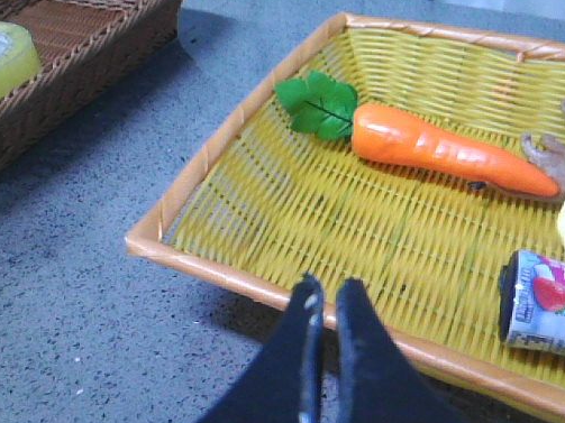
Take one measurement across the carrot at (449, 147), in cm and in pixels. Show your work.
True span ≈ 12.2 cm
Edge pixels: (352, 127), (535, 166)
Span in pixels = √((535 − 352)² + (166 − 127)²) = 187 px
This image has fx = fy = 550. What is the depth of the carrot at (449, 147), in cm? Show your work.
Depth = focal length × true span / span in pixels = 550 × 12.2 / 187 = 35.9 cm
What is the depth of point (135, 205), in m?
0.38
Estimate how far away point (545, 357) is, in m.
0.28
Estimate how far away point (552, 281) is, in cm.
26.0
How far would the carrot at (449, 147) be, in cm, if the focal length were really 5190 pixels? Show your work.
Depth = focal length × true span / span in pixels = 5190 × 12.2 / 187 = 338.6 cm
